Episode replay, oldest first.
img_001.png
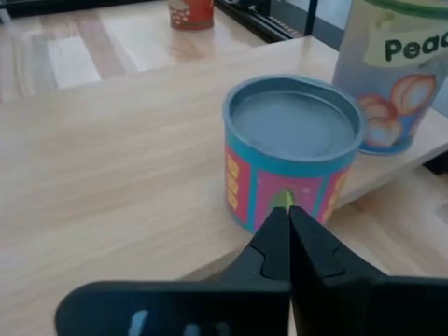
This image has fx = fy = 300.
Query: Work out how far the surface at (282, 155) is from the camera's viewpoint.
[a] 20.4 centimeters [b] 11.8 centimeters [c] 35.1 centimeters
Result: b
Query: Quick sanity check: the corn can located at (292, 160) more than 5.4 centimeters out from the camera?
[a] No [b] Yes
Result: b
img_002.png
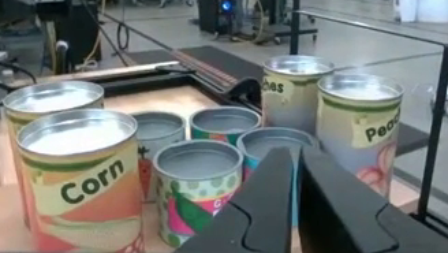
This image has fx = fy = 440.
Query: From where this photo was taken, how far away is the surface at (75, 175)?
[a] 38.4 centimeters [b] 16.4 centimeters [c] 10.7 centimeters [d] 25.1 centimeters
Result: d
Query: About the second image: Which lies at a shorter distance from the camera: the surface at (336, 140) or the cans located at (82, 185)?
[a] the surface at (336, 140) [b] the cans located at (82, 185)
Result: b
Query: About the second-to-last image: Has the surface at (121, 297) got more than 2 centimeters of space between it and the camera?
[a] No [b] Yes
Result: b
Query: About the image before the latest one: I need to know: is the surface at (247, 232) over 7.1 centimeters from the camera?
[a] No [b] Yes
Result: b
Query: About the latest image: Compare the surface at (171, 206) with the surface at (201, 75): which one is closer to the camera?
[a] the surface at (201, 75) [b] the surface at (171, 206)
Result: b
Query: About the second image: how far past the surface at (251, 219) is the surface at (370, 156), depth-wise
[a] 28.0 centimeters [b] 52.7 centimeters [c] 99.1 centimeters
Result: a
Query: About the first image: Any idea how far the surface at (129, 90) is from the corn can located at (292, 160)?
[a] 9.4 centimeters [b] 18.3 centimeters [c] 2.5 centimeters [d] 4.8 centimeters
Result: b
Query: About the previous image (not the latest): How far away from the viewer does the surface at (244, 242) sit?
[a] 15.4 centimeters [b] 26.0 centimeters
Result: a
